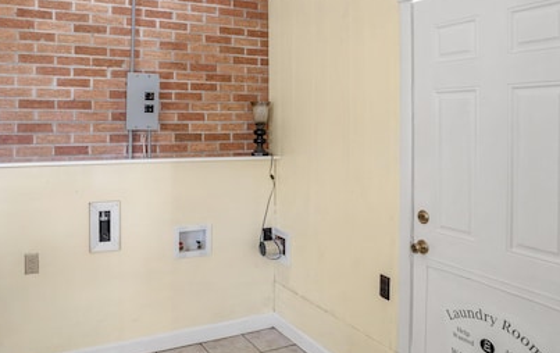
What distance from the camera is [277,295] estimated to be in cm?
341

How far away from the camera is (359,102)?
2553 mm

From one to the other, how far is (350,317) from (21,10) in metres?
2.66

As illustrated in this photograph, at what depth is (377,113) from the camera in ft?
8.01

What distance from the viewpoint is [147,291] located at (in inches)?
116

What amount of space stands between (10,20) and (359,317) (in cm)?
266

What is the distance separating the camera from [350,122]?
8.62 feet

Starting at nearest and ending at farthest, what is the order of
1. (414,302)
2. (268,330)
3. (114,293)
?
1. (414,302)
2. (114,293)
3. (268,330)

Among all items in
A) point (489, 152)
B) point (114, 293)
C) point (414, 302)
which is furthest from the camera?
point (114, 293)

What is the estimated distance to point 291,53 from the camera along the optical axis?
3.13 m

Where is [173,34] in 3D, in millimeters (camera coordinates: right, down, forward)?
(-740, -985, 2978)

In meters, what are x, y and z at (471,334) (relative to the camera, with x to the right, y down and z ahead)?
(0.79, 0.65, 2.07)

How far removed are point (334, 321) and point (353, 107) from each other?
1.29 metres

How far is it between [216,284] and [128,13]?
76.6 inches

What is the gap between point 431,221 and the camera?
2.20 m

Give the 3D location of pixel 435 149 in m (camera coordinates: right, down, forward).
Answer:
(0.70, -0.13, 2.14)

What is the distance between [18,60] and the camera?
2.51 m

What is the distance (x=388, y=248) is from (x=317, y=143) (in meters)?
0.81

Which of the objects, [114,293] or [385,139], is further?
[114,293]

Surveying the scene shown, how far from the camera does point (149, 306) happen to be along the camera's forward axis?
295 cm

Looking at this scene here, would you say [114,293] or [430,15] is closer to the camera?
[430,15]

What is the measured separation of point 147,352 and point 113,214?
0.93 m

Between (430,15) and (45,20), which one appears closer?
(430,15)
